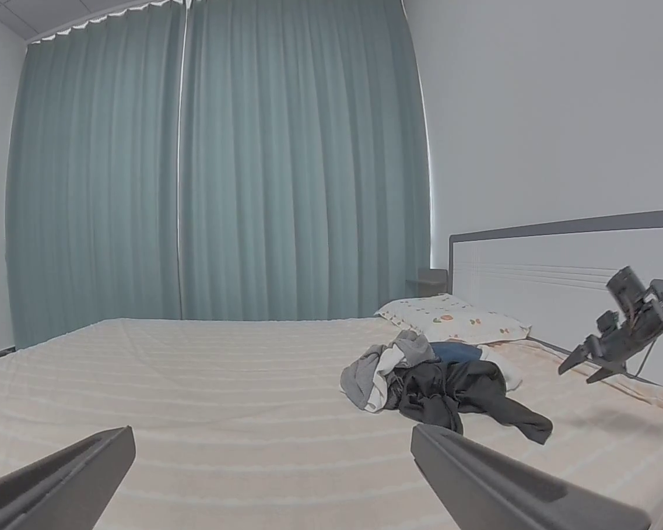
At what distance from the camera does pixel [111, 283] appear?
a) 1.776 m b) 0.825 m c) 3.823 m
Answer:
a
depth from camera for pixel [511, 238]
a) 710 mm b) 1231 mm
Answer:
b
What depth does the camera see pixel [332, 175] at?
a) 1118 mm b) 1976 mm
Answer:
b
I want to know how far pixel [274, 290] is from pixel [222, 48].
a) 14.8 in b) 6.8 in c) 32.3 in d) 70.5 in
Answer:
d
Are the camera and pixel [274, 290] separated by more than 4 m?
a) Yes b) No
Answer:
b
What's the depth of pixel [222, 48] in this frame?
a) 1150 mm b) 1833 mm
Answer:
b
